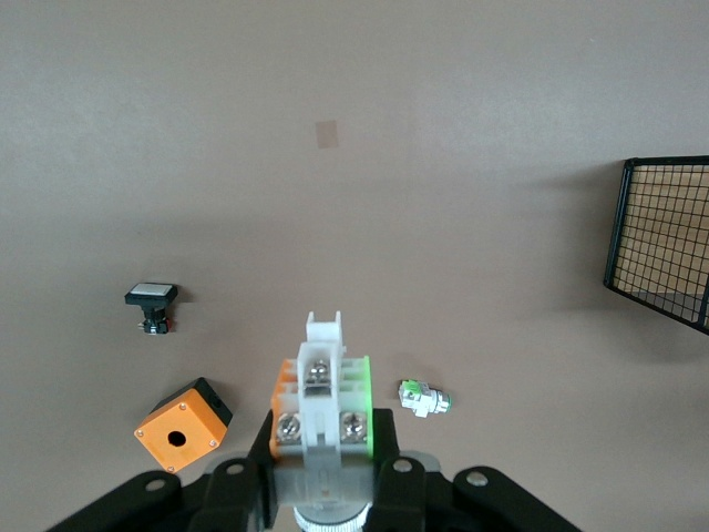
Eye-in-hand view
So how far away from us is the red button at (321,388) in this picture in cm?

12.6

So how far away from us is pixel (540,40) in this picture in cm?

46.7

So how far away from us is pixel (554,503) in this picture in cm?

61.9

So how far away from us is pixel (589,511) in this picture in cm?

62.3

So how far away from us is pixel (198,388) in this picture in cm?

53.8

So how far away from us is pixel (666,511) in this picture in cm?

62.4

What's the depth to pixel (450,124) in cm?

48.7

